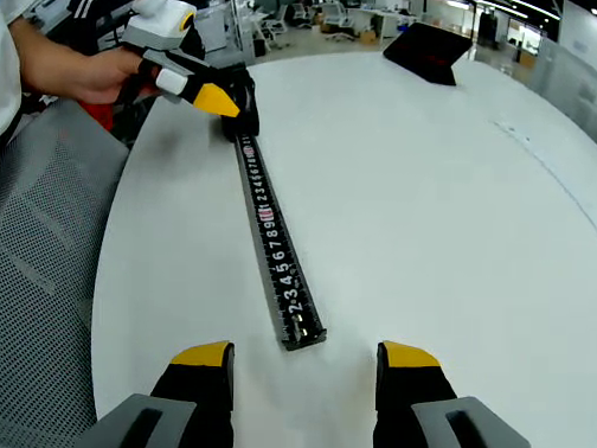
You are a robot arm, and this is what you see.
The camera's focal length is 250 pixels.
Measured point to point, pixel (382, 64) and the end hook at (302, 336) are 0.56 m apart.
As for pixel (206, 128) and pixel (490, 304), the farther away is pixel (206, 128).
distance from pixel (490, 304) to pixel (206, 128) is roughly 0.38 m
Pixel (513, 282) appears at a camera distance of 0.15 m.
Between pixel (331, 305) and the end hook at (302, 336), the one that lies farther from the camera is pixel (331, 305).
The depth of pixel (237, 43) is 0.99 m.
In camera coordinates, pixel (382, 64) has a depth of 0.46 m.
